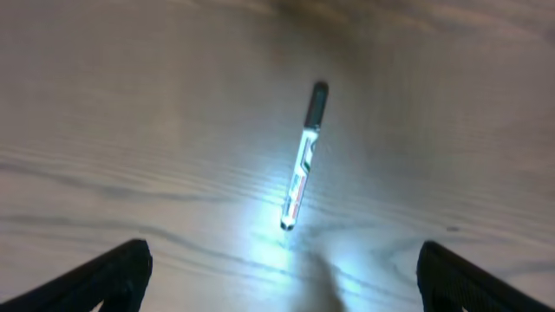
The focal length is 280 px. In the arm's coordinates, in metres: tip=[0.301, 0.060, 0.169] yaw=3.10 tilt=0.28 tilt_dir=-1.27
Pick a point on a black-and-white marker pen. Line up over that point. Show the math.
Black-and-white marker pen: at (303, 160)
Going straight down, the gripper lands at: (296, 160)
Gap right in the image ≈ 0.006 m
Gap up in the image ≈ -0.001 m
Image right, in the arm's axes = (cos(yaw), sin(yaw)) = (cos(3.10), sin(3.10)) = (-0.999, 0.042)
Image up, in the arm's axes = (-sin(yaw), cos(yaw)) = (-0.042, -0.999)
Move = gap right × image right + gap up × image up = 0.006 × (-0.999, 0.042) + (-0.001) × (-0.042, -0.999) = (-0.006, 0.001) m
Goal = tip + move = (0.301, 0.060) + (-0.006, 0.001) = (0.295, 0.061) m
Distance to move = √((-0.006)² + 0.001²) = 0.006 m
Lined up before the move (within 0.02 m)? 0.006 < 0.02, so yes
